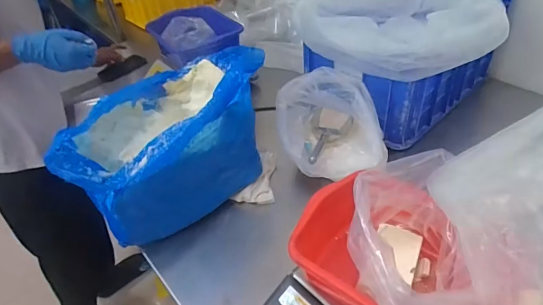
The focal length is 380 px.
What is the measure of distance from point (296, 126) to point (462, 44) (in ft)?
1.222

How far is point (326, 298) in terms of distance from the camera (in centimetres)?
57.5

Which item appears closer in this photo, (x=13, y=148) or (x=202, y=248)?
(x=202, y=248)

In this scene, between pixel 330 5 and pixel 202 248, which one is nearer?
pixel 202 248

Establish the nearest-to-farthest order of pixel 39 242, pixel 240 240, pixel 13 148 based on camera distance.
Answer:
1. pixel 240 240
2. pixel 13 148
3. pixel 39 242

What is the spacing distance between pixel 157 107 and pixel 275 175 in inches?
12.67

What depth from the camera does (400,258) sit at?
537mm

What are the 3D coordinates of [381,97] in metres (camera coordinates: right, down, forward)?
(0.254, -0.127, 0.874)

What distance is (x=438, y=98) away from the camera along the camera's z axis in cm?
94.3

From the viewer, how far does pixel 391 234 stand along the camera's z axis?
56.7 cm

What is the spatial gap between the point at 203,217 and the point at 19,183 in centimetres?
64.4

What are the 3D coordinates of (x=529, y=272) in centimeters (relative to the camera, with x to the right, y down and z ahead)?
(19.6, 9.1, 28.6)

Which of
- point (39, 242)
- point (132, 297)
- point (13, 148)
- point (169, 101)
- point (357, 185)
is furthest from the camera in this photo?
point (132, 297)

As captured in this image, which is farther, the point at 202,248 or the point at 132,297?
the point at 132,297

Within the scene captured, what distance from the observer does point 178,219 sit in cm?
78.5

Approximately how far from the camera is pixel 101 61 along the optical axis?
1.419 meters

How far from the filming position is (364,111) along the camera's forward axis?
773 mm

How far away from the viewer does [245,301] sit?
680mm

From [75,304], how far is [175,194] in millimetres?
971

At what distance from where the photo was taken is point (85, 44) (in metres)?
0.879

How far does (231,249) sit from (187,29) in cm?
77.1

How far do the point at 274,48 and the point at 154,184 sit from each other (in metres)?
0.851

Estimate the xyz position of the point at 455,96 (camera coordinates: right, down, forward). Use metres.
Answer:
(0.494, -0.151, 1.012)
